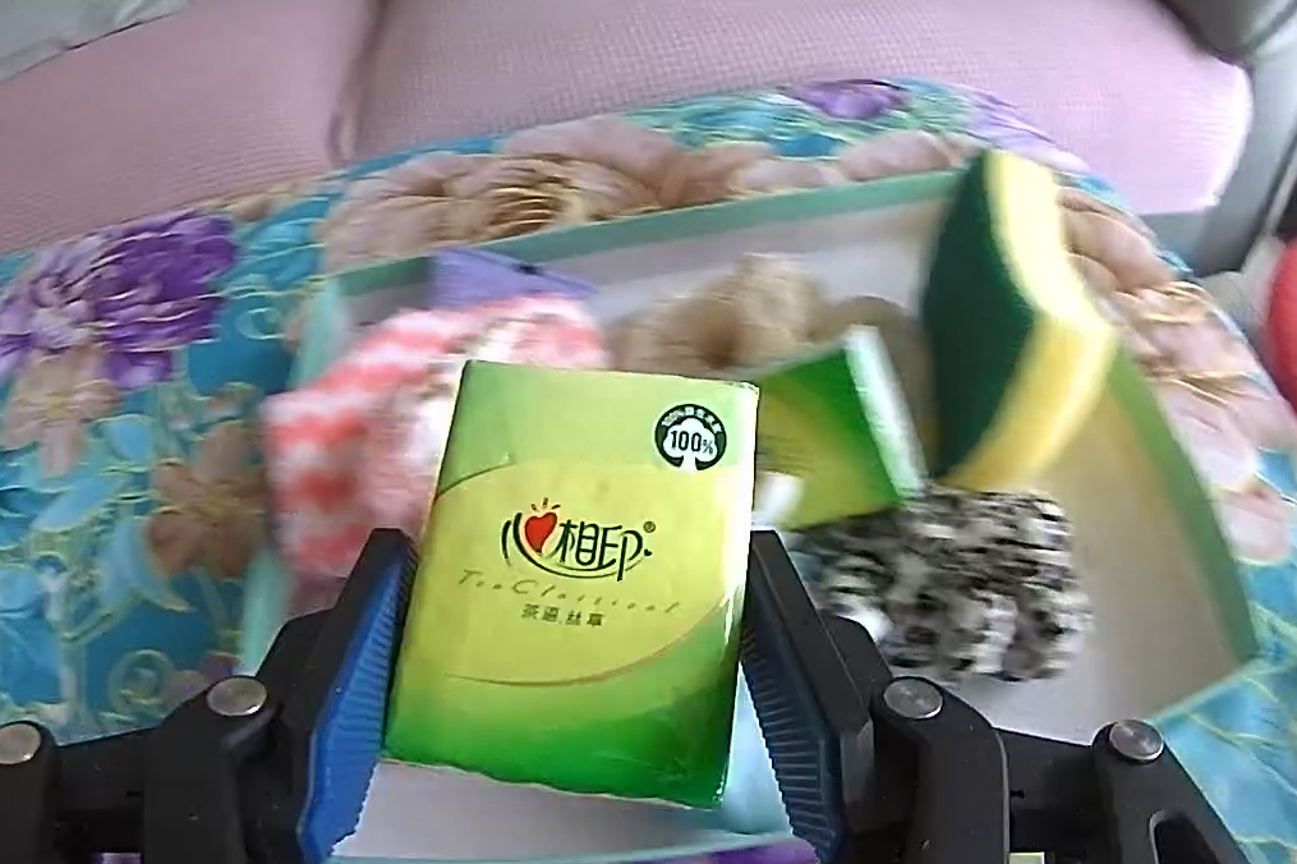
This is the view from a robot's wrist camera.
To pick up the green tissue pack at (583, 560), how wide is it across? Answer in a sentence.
From the image, the width of the green tissue pack at (583, 560) is estimated at 4.4 cm.
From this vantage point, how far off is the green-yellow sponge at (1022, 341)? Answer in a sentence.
Relative to the camera, the green-yellow sponge at (1022, 341) sits at a depth of 17.9 cm.
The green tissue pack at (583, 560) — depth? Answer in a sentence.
Seen from the camera, the green tissue pack at (583, 560) lies at a depth of 10.2 cm.
